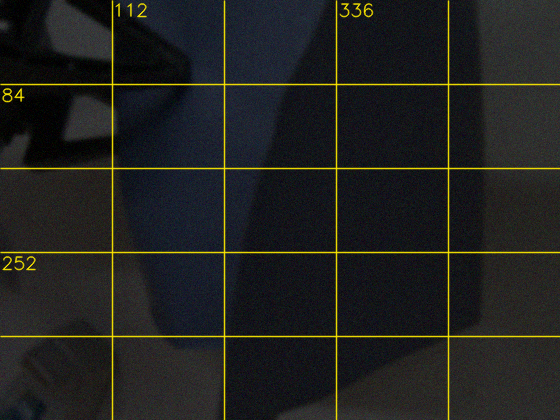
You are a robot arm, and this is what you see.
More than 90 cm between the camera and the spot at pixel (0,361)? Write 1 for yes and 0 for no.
0
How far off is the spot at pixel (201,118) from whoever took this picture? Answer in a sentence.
The distance from the camera to the spot at pixel (201,118) is 18.5 cm.
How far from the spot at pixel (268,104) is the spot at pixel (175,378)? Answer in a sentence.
In the real scene, the spot at pixel (175,378) and the spot at pixel (268,104) are separated by 21.7 cm, point to point.
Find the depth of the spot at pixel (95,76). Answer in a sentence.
The spot at pixel (95,76) has a depth from the camera of 17.0 cm.
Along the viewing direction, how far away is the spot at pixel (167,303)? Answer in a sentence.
The distance from the camera to the spot at pixel (167,303) comes out to 18.8 cm.
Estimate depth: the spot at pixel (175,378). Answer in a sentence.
The spot at pixel (175,378) lies at roughly 30.0 cm from the camera.
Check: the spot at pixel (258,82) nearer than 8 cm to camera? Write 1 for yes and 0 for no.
0
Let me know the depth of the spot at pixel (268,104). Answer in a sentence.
The spot at pixel (268,104) has a depth from the camera of 17.0 cm.
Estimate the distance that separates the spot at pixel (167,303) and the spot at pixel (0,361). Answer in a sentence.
The direct distance between the spot at pixel (167,303) and the spot at pixel (0,361) works out to 28.8 cm.
